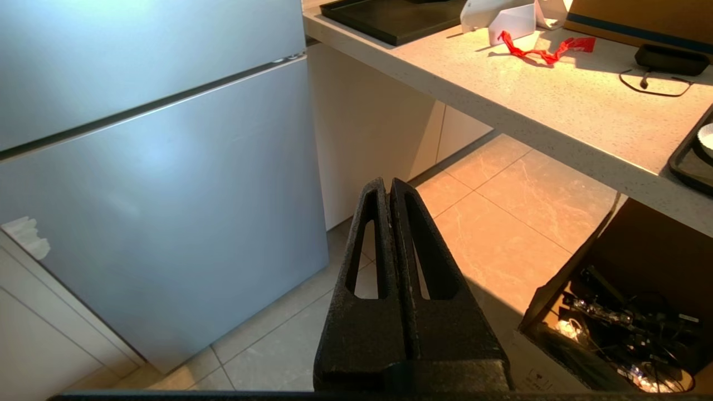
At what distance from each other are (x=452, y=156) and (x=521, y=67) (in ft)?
3.662

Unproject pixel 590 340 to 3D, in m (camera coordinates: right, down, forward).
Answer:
(0.699, 0.414, 1.066)

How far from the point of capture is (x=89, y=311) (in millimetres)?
843

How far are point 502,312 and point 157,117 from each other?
1.100 metres

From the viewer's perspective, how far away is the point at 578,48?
0.634 meters

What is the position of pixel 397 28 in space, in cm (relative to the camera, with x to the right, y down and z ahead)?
(7.8, -33.5, 69.3)

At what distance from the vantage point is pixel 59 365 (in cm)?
87.8

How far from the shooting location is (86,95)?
1.819ft

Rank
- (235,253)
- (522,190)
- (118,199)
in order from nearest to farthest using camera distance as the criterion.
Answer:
(118,199)
(235,253)
(522,190)

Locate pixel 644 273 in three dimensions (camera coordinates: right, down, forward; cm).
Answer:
(88.0, 22.0, 108.8)

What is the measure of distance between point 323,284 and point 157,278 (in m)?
0.558

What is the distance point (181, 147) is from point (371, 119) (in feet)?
1.950

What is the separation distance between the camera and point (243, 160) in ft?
2.646

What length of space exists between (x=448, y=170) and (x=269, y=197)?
97.6 cm

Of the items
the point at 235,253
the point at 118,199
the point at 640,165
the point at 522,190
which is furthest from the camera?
the point at 522,190

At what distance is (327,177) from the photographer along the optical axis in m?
1.140

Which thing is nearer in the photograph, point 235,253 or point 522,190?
point 235,253

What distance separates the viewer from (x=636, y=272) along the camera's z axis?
3.623ft

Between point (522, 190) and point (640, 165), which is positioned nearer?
point (640, 165)

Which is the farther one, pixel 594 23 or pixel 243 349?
pixel 243 349

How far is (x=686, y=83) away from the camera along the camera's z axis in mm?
554

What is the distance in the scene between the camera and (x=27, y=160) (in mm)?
548

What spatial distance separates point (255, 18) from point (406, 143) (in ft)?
2.520
